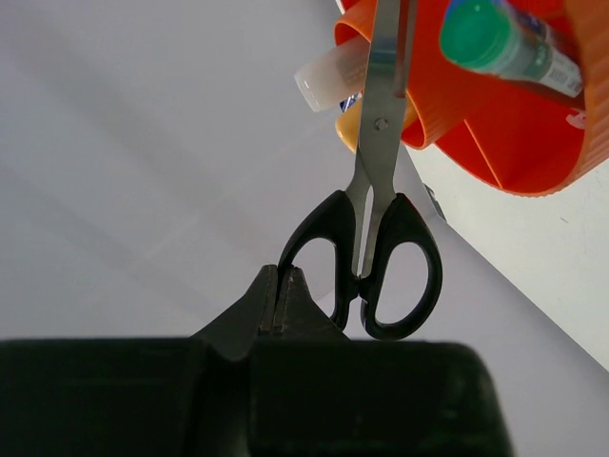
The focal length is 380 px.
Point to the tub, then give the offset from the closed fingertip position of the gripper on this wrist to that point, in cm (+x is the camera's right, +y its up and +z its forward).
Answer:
[514,143], offset (10.0, 5.5, 1.2)

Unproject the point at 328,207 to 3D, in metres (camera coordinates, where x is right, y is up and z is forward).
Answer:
(0.011, 0.009, 0.136)

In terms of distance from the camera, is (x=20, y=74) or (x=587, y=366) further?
(x=587, y=366)

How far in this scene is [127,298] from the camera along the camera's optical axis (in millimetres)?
714

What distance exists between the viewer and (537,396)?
1.886 ft

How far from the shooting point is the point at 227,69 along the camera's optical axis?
535mm

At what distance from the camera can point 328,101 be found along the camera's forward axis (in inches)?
6.76

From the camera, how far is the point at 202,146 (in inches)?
23.23

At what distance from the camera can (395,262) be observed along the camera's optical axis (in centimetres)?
85.2

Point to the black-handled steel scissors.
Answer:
[370, 182]

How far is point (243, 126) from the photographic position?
23.31 inches

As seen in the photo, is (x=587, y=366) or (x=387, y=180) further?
(x=587, y=366)

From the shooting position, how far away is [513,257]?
1.833ft

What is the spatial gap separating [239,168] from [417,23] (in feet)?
1.747

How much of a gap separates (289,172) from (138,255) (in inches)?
12.18

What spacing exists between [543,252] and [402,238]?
40.0cm

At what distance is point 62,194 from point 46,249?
0.355 feet

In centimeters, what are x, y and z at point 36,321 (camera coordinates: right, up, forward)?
(-47.5, -16.3, 67.4)

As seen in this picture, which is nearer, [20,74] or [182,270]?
[20,74]

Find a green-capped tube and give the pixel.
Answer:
(495, 39)
